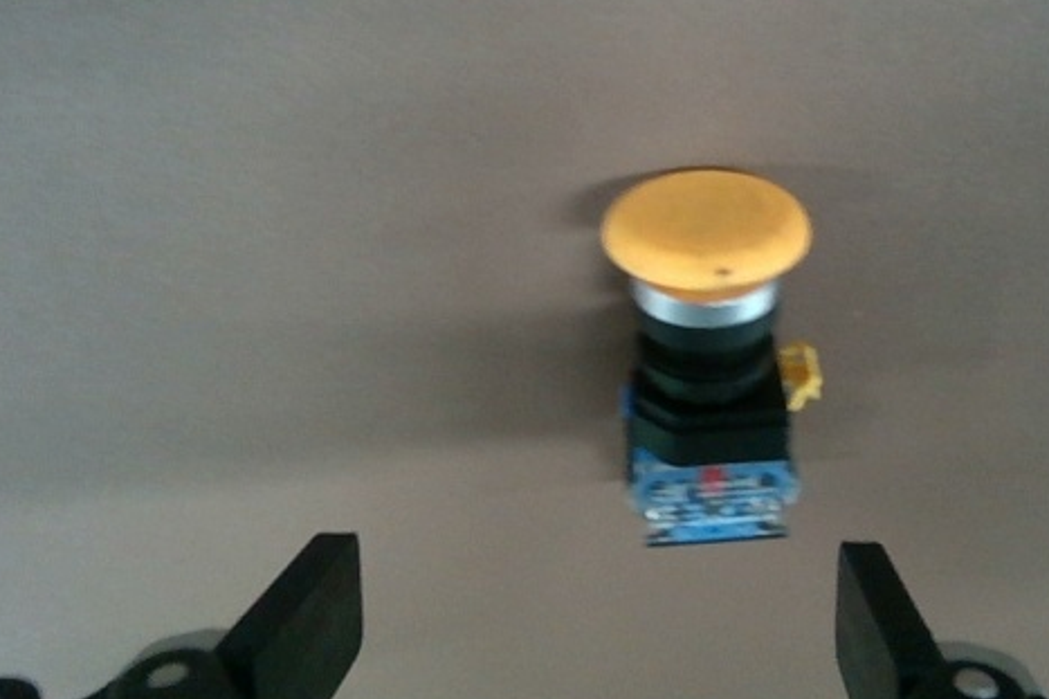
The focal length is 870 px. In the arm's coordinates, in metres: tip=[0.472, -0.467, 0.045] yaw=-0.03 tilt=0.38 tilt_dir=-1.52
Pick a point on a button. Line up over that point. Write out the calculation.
Button: at (706, 367)
Where the gripper would land: (603, 421)
Error right in the image ≈ 0.022 m
Error up in the image ≈ 0.034 m
Image right, in the arm's axes = (cos(yaw), sin(yaw)) = (cos(-0.03), sin(-0.03)) = (1.000, -0.030)
Image up, in the arm's axes = (-sin(yaw), cos(yaw)) = (0.030, 1.000)
Move = error right × image right + error up × image up = 0.022 × (1.000, -0.030) + 0.034 × (0.030, 1.000) = (0.023, 0.033) m
New position = tip + move = (0.472, -0.467) + (0.023, 0.033) = (0.495, -0.434) m
Distance to move = √(0.023² + 0.033²) = 0.040 m
Already lined up (within 0.02 m)? 0.040 ≥ 0.02, so no
